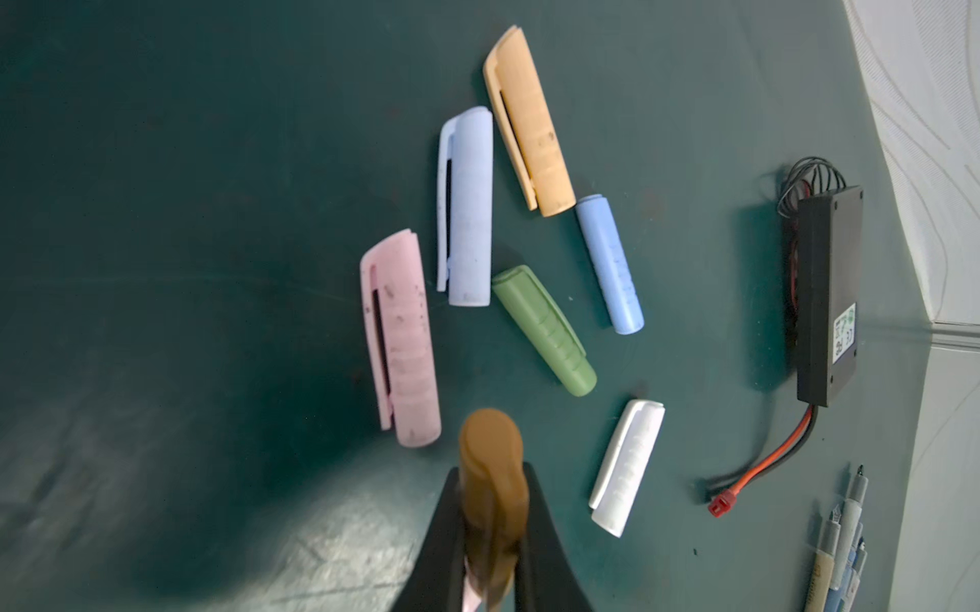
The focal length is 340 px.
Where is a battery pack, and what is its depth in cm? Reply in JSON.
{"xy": [827, 296], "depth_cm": 22.7}
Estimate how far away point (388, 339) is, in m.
0.097
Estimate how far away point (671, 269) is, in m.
0.180
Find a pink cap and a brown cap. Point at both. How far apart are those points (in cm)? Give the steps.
Pink cap: pixel (399, 339), depth ≈ 9.6 cm
Brown cap: pixel (490, 465), depth ≈ 7.3 cm
Difference in the image plane ≈ 3.3 cm
Depth difference = 9.6 - 7.3 = 2.3 cm
Total distance = sqrt(difference in the image plane^2 + depth difference^2) = sqrt(3.3^2 + 2.3^2) = 4.0 cm
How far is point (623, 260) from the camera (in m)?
0.144
